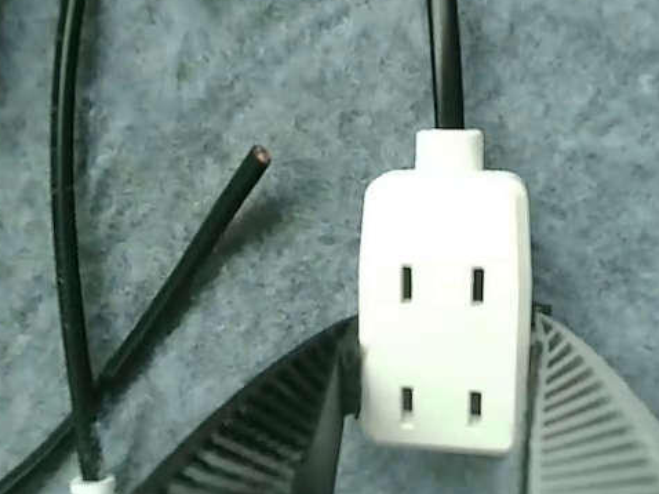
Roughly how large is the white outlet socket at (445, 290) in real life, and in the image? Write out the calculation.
Actual size ~ 5.4 cm
Edges: (445, 130), (445, 449)
Size in the image = 449 - 130 = 319 px
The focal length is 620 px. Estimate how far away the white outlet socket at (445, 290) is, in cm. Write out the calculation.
Depth = focal length * actual size / size in the image = 620 * 5.4 / 319 = 10.5 cm
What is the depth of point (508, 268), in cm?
10.1
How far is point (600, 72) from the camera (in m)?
0.114
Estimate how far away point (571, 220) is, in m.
0.118
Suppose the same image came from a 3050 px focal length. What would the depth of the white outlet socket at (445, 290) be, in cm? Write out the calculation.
Depth = focal length * actual size / size in the image = 3050 * 5.4 / 319 = 51.6 cm
